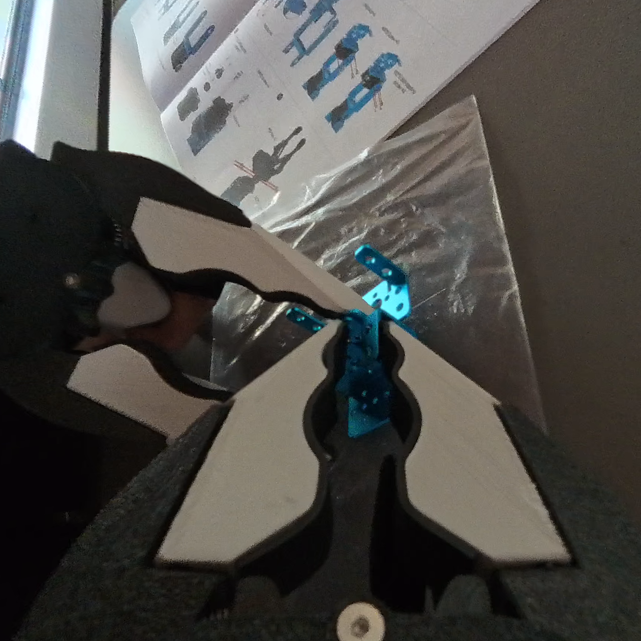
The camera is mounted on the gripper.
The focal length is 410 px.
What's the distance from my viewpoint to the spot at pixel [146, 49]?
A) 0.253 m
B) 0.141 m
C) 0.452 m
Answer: C)
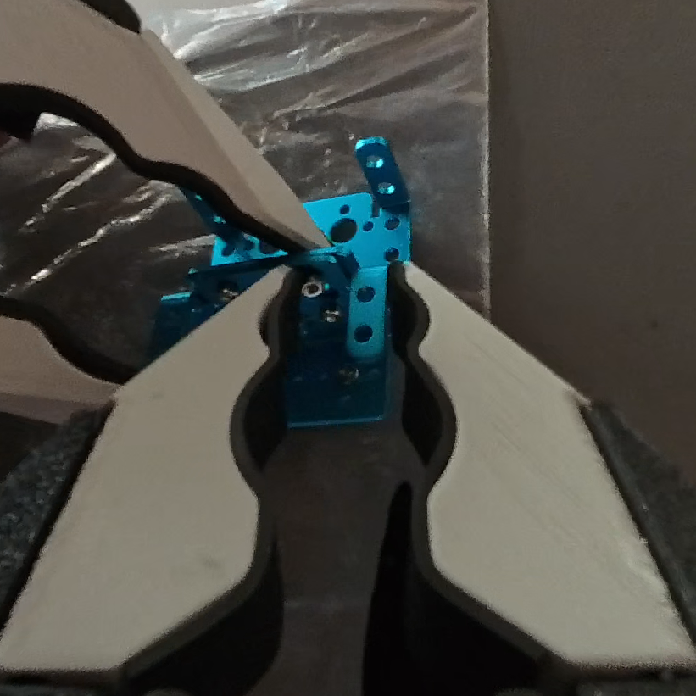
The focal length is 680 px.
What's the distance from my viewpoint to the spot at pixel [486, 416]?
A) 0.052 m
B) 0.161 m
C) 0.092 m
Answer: C)
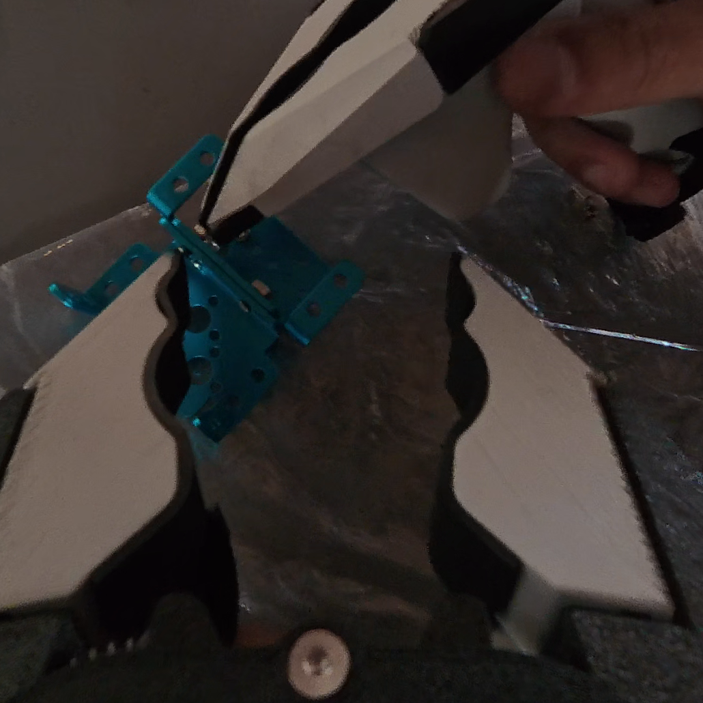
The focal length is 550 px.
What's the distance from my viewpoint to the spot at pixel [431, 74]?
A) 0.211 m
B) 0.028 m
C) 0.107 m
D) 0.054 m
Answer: C)
